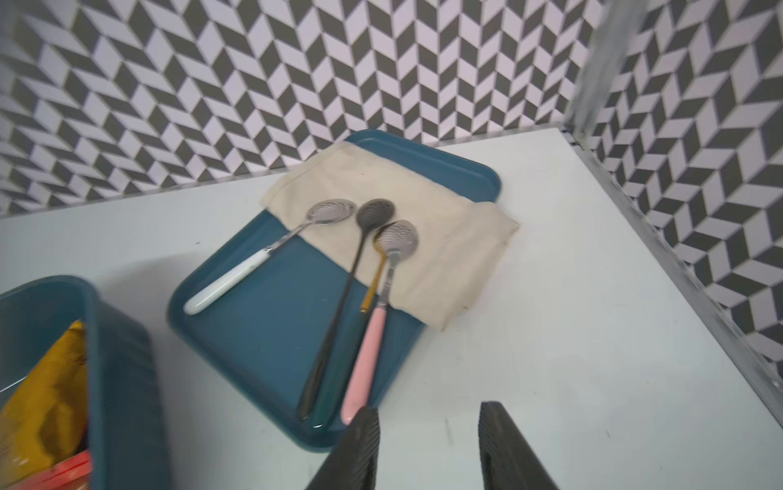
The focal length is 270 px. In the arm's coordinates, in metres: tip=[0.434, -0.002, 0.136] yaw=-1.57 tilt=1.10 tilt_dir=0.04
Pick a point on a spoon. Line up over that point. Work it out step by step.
Spoon: at (332, 210)
Where the gripper would land: (415, 441)
Error right in the image: about -0.099 m
Error up in the image: about 0.231 m
Image right, in the arm's axes = (cos(yaw), sin(yaw)) = (cos(-1.57), sin(-1.57)) = (0.001, -1.000)
Image up, in the arm's axes = (-sin(yaw), cos(yaw)) = (1.000, 0.001)
Move = error right * image right + error up * image up = -0.099 * (0.001, -1.000) + 0.231 * (1.000, 0.001) = (0.231, 0.099) m
Target = tip + move = (0.434, -0.002) + (0.231, 0.099) = (0.665, 0.097) m
Distance to move = sqrt(0.231^2 + 0.099^2) = 0.251 m
Already lined up (within 0.02 m)? 0.251 >= 0.02, so no
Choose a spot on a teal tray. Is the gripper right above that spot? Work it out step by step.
Teal tray: at (259, 332)
Where the gripper would land: (415, 441)
Error right in the image: about -0.159 m
Error up in the image: about 0.087 m
Image right, in the arm's axes = (cos(yaw), sin(yaw)) = (cos(-1.57), sin(-1.57)) = (0.001, -1.000)
Image up, in the arm's axes = (-sin(yaw), cos(yaw)) = (1.000, 0.001)
Move = error right * image right + error up * image up = -0.159 * (0.001, -1.000) + 0.087 * (1.000, 0.001) = (0.087, 0.159) m
Target = tip + move = (0.434, -0.002) + (0.087, 0.159) = (0.521, 0.157) m
Distance to move = sqrt(0.087^2 + 0.159^2) = 0.181 m
Lined up (within 0.02 m)? 0.181 >= 0.02, so no
